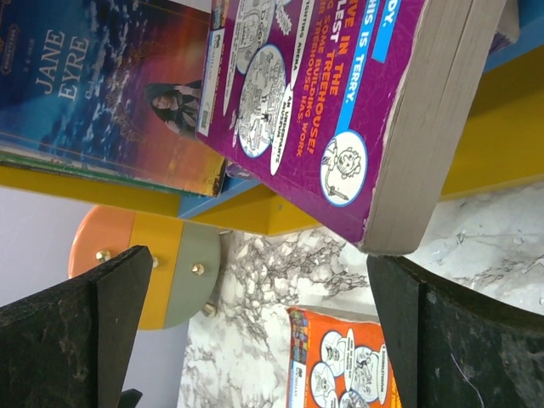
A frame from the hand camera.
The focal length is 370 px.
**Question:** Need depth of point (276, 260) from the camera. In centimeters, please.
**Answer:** ~51.7 centimeters

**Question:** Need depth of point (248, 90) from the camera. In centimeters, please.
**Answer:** ~18.4 centimeters

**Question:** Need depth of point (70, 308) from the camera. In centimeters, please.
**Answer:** ~9.0 centimeters

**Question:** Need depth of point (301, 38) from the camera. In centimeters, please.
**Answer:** ~14.0 centimeters

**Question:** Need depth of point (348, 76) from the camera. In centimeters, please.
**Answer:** ~11.2 centimeters

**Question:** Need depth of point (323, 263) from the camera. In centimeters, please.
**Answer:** ~41.9 centimeters

